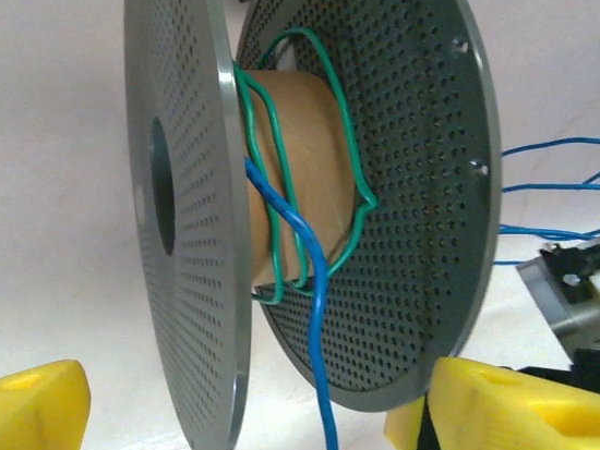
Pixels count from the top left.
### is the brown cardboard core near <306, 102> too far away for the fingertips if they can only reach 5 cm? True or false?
True.

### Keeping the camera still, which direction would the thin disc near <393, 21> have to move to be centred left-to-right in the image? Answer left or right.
Left.

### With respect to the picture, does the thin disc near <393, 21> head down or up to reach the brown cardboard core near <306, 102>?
Down.

